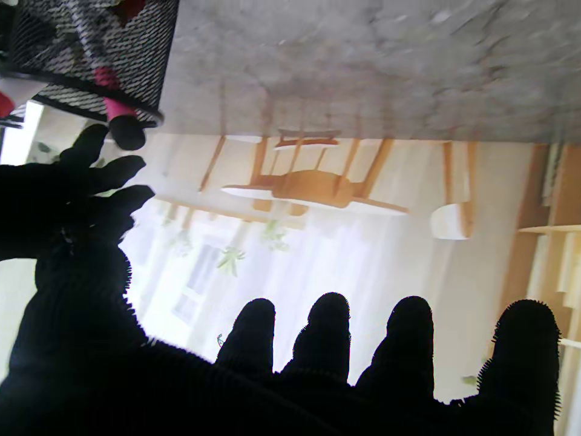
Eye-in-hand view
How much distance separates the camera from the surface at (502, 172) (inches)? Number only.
15.7

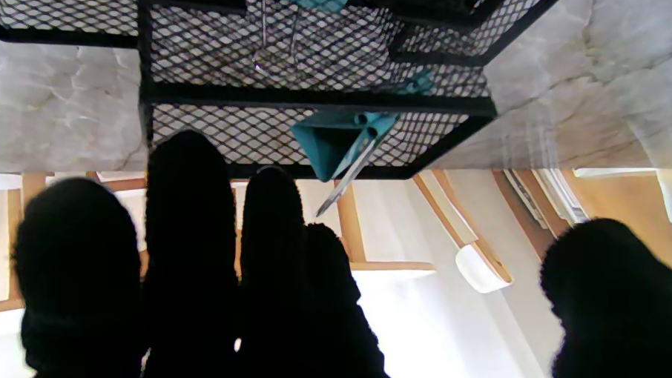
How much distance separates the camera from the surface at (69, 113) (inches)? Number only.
9.6

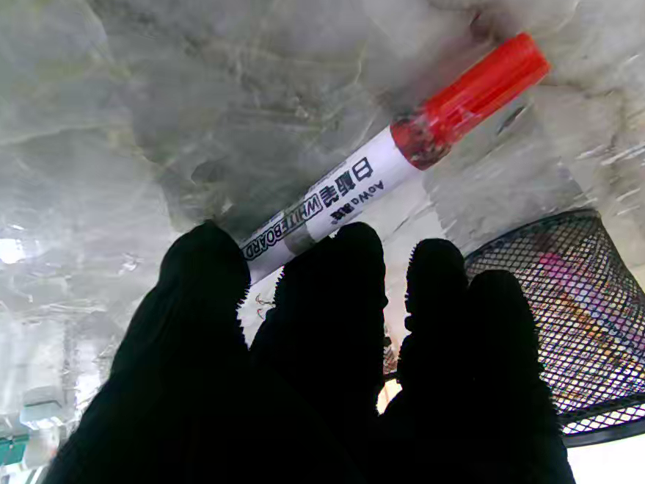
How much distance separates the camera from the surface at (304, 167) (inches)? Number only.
4.2

